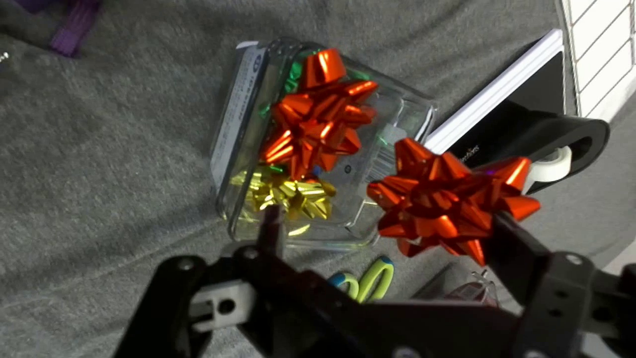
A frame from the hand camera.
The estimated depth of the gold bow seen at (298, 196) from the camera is 7 in.
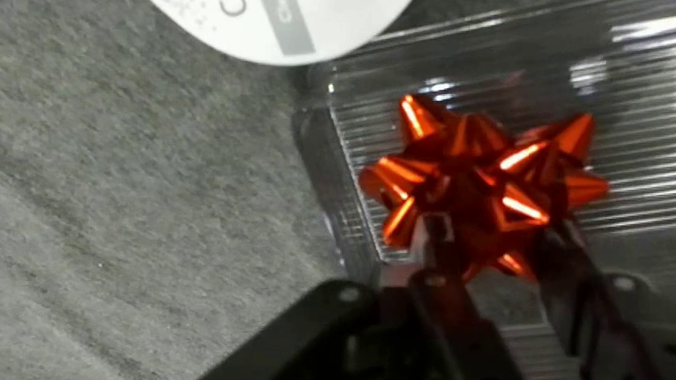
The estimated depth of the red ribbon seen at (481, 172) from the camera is 6 in.
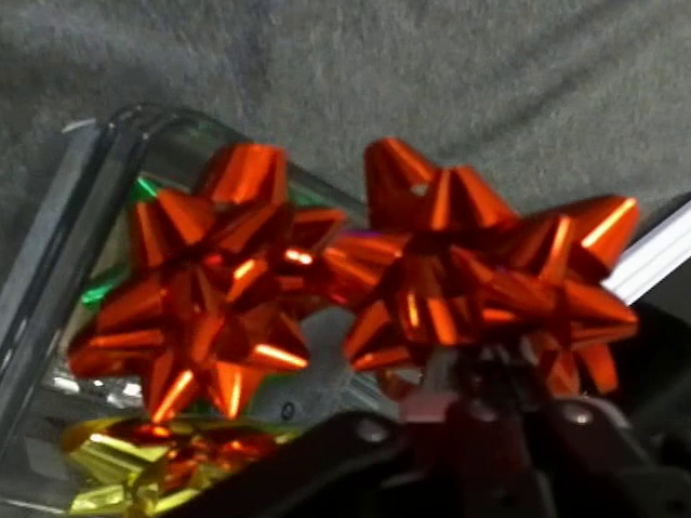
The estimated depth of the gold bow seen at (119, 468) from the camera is 7 in.
